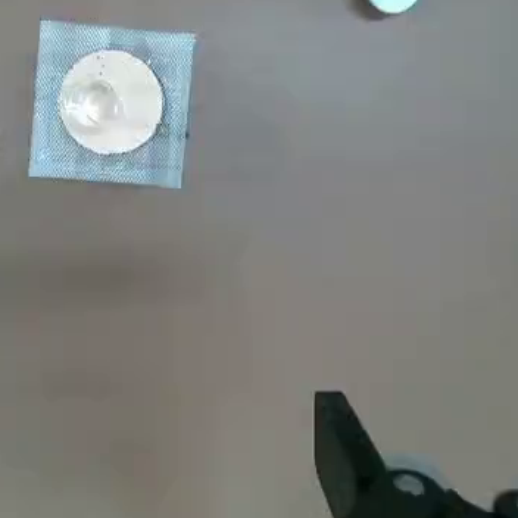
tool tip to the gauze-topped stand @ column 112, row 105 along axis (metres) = 0.315
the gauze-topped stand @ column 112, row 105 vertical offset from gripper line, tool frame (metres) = up by 0.092
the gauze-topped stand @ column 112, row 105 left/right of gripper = left
